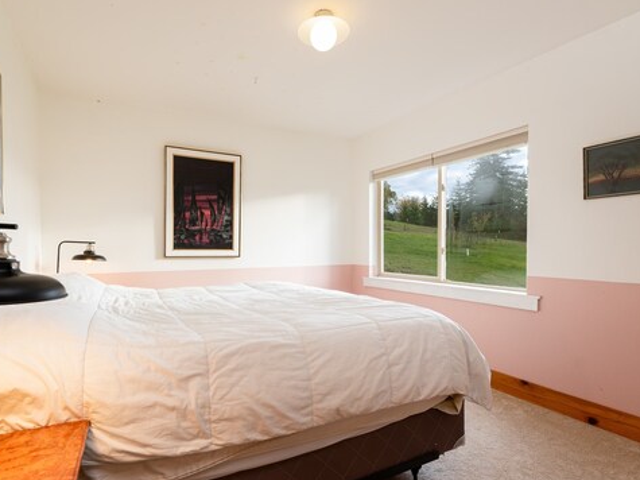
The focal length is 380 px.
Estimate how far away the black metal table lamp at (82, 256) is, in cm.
272.5
